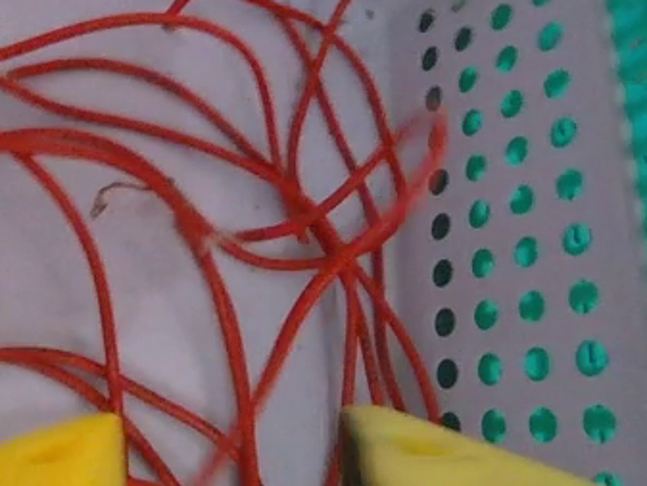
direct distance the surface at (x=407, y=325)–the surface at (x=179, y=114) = 3.7 inches
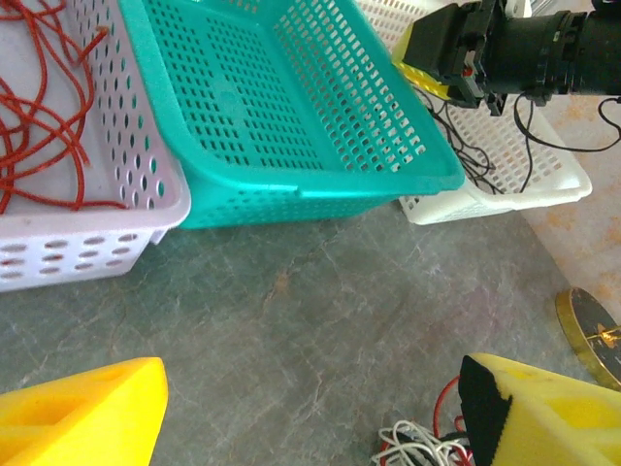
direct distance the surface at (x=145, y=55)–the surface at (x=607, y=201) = 28.9 inches
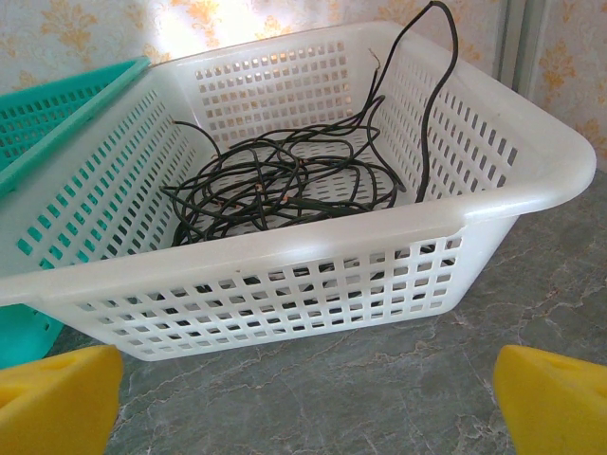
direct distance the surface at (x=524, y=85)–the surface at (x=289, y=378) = 17.7 inches
